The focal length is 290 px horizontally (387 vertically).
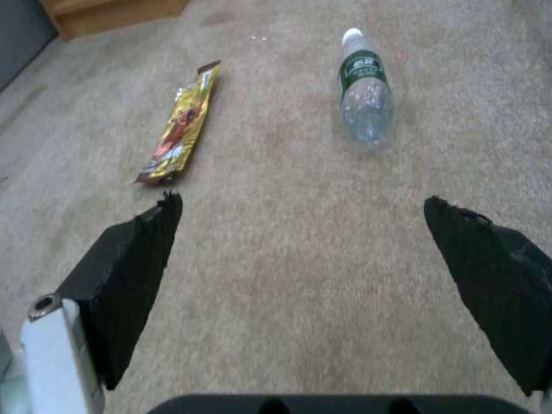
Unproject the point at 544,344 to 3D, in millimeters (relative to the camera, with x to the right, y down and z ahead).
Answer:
(65, 25, 71)

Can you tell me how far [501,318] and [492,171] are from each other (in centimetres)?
26.4

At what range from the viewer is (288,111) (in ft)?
1.403

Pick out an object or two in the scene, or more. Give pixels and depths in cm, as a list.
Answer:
- candy wrapper (180, 128): 46.2 cm

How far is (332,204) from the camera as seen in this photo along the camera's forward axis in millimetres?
320

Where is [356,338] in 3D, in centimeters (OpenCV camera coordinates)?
(6.6, 8.1, 24.1)

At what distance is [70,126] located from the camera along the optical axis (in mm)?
575

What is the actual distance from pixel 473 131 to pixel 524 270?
30.5cm

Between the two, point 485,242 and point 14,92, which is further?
point 14,92

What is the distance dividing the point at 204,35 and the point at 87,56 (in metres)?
0.348

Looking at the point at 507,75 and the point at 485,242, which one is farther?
the point at 507,75

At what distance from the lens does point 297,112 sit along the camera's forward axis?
1.381 ft

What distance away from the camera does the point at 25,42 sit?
0.827 meters

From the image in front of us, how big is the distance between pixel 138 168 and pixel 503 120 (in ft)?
1.563

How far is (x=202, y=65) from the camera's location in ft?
1.884

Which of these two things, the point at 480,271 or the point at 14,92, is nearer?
the point at 480,271

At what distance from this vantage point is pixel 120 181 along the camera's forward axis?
43.6cm

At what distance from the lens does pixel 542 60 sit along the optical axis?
0.358m
